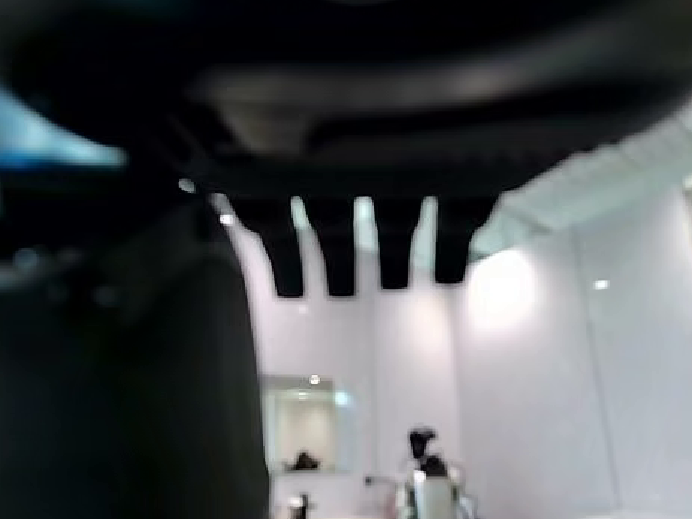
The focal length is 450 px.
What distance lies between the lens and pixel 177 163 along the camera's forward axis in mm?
69

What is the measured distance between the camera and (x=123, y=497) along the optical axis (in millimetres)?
79

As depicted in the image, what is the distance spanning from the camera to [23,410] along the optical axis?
3.01 inches

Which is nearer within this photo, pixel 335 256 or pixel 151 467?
pixel 151 467

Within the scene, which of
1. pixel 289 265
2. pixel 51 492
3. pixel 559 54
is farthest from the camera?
pixel 289 265

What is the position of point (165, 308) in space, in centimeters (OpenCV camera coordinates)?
(-3.2, 0.9, 8.4)

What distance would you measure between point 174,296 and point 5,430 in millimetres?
32

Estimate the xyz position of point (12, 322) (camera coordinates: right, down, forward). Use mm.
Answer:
(-52, 10, 77)

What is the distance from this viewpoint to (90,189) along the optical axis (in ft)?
0.27

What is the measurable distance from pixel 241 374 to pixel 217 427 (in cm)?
1.2

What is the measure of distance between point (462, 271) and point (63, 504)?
112 mm

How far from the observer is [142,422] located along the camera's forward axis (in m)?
0.08

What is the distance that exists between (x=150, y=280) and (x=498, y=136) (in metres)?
0.06

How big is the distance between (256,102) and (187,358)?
0.165 feet

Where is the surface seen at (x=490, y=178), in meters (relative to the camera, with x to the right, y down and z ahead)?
(0.023, -0.013, 0.072)

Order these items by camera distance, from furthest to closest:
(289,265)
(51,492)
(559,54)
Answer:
(289,265), (51,492), (559,54)

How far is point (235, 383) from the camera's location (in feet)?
0.31

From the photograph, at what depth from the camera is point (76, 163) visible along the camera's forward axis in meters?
0.08

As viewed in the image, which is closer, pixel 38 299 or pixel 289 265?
pixel 38 299

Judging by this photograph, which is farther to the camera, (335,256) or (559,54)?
(335,256)

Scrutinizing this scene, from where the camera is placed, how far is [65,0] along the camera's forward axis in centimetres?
4.9

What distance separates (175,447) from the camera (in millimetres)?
83

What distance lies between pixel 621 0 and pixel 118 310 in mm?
83
